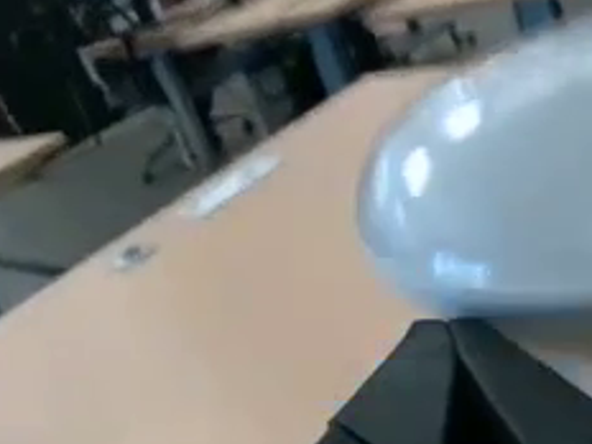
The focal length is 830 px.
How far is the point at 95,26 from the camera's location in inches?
143.29

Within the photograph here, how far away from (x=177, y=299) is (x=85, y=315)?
13.9cm

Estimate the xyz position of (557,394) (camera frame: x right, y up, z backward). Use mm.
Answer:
(25, -17, -78)

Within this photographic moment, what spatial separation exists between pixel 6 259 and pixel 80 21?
44.09 inches

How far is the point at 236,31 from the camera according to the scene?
101.06 inches

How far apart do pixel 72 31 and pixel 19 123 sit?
476mm

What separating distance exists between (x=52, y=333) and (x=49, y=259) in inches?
108.42

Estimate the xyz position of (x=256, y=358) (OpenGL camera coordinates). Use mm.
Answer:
(-34, -125, -765)

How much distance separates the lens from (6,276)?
3800 millimetres

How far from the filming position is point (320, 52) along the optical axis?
2625mm

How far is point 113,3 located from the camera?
3.470 m

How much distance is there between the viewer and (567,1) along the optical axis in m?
1.868

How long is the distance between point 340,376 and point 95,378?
296mm

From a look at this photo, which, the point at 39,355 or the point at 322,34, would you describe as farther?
the point at 322,34

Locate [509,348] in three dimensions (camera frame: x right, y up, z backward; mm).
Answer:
(24, -14, -92)

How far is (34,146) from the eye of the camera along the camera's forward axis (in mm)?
2229

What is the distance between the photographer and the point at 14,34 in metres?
3.746

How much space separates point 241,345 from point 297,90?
8.656 feet

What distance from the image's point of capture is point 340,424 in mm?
74
